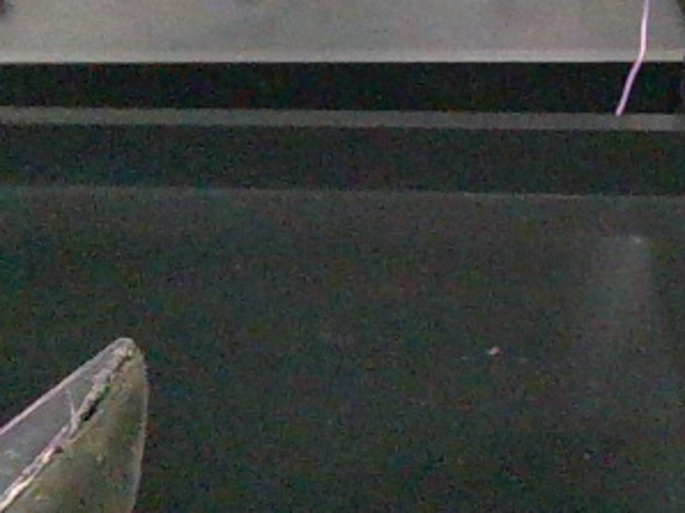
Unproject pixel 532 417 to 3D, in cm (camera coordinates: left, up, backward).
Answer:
(-12.7, -10.7, -61.0)

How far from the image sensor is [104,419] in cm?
9.1

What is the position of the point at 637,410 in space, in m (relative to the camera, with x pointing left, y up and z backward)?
(-0.197, -0.103, -0.605)

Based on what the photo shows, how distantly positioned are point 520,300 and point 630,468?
167 mm

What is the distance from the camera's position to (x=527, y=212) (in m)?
0.781

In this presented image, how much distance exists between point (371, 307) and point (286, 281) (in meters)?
0.074

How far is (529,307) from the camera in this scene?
0.692m

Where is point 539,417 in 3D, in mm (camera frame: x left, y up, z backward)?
(-131, -107, -609)

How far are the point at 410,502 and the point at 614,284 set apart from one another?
0.251 metres

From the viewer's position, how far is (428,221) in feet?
2.566

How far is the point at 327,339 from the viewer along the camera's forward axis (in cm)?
68.1

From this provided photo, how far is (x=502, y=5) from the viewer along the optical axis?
1.109 meters

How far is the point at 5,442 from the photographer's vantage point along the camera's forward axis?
0.083 metres

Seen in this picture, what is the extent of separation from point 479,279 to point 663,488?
0.733 feet

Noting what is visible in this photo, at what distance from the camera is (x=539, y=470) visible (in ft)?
1.894

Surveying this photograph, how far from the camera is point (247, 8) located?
114.6cm
